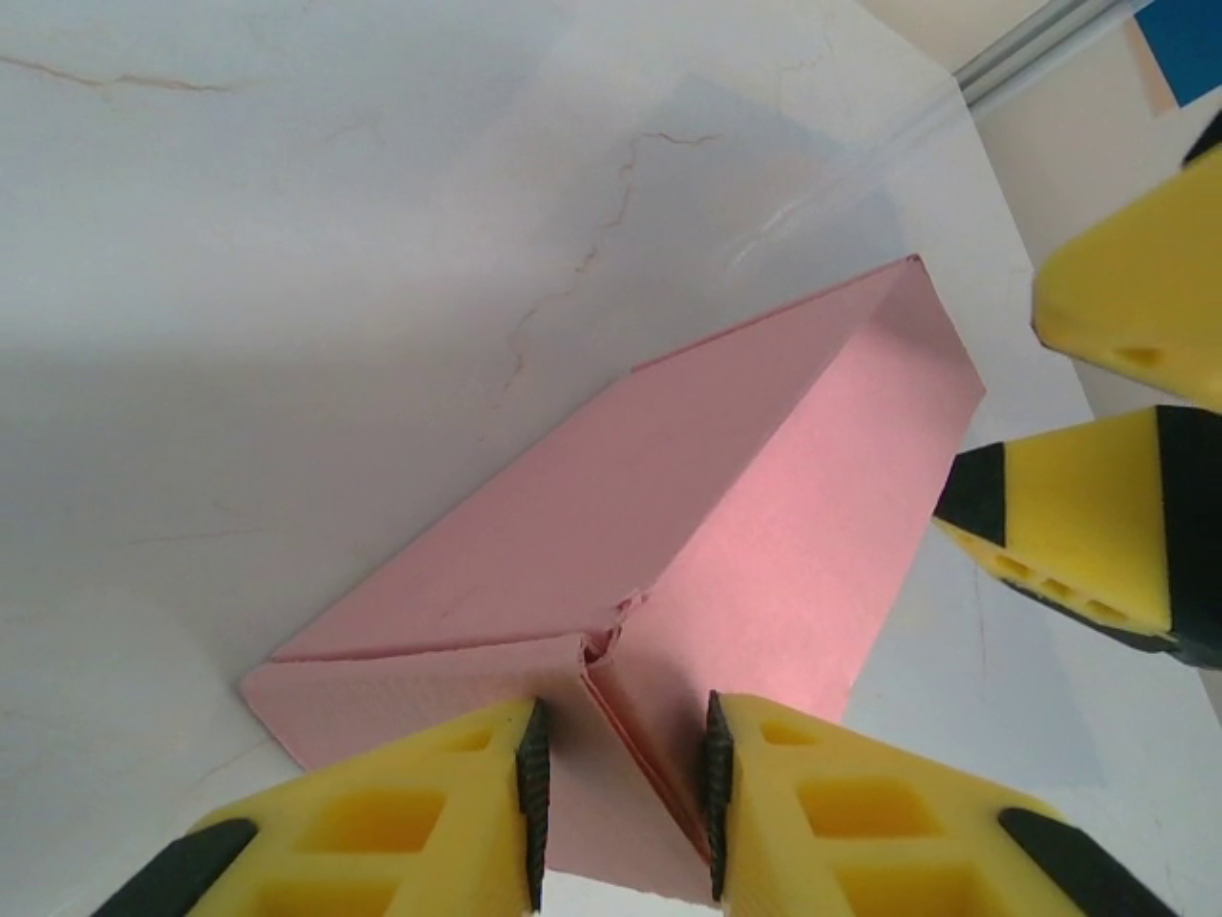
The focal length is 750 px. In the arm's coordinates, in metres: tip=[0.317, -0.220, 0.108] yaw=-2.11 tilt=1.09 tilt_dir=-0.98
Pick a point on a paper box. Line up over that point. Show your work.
Paper box: pixel (715, 526)
Going straight down, the gripper lands at: (624, 737)
Gap right in the image ≈ 0.011 m
Gap up in the image ≈ 0.028 m
Image right, in the arm's axes = (cos(yaw), sin(yaw)) = (cos(-2.11), sin(-2.11)) = (-0.513, -0.858)
Image up, in the arm's axes = (-sin(yaw), cos(yaw)) = (0.858, -0.513)
Move = gap right · image right + gap up · image up = 0.011 · (-0.513, -0.858) + 0.028 · (0.858, -0.513) = (0.018, -0.024) m
Goal = tip + move = (0.317, -0.220) + (0.018, -0.024) = (0.335, -0.244) m
Distance to move = √(0.018² + (-0.024)²) = 0.030 m
Already lined up (within 0.02 m)? 0.030 ≥ 0.02, so no
